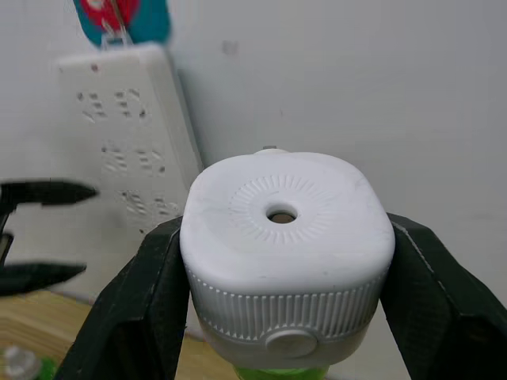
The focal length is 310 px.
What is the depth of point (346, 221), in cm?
7.9
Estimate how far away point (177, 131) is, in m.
0.21
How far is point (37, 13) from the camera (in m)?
0.23
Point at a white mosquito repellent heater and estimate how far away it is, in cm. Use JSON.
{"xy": [287, 237], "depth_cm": 7.5}
